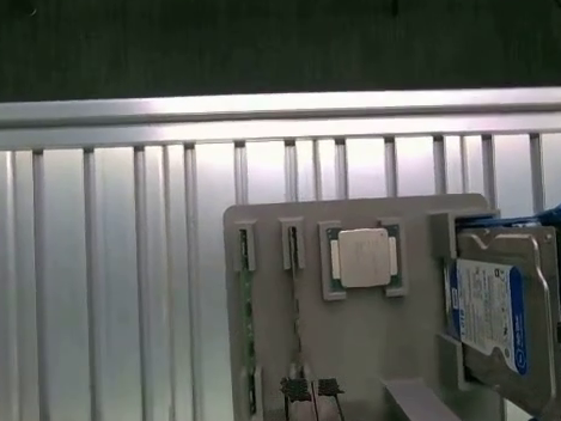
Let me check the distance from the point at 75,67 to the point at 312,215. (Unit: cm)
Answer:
Just about 109 centimetres.
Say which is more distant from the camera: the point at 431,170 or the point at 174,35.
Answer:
The point at 174,35 is further away.
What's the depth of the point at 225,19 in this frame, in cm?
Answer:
124 centimetres, roughly.
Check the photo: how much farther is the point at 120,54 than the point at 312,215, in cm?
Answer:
That's about 86 centimetres.
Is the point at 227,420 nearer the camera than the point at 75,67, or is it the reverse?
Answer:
The point at 227,420 is the nearer one.
